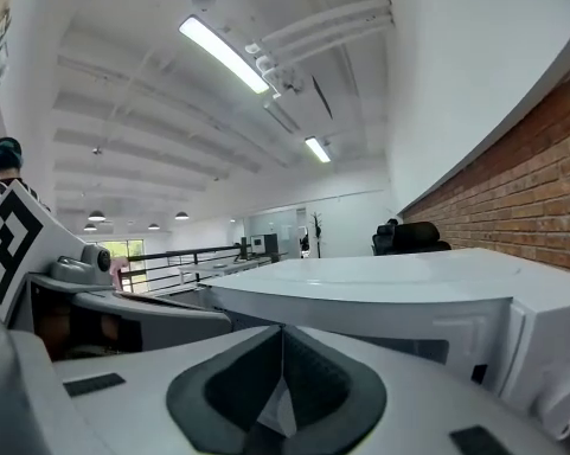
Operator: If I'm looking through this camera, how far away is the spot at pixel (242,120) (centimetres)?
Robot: 316.8 cm
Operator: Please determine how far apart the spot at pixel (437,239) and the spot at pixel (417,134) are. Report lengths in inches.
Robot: 45.5 in
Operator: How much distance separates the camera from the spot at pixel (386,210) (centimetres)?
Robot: 418.9 cm
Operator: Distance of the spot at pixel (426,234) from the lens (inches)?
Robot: 42.5 in
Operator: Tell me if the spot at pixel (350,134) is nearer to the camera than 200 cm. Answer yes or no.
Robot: no
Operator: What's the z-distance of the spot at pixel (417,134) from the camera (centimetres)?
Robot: 147.3 cm
